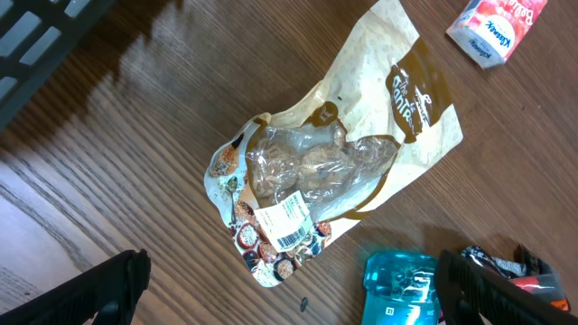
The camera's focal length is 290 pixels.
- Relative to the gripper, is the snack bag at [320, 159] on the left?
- no
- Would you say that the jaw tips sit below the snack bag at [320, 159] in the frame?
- yes
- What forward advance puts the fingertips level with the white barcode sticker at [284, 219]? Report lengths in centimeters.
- 11 cm
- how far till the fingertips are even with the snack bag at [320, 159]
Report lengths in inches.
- 5 in
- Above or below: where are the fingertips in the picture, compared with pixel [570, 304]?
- above
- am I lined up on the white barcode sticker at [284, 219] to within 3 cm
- no
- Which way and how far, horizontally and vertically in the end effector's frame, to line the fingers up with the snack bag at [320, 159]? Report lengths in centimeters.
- right 2 cm; down 2 cm
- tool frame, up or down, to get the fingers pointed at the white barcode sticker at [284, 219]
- down
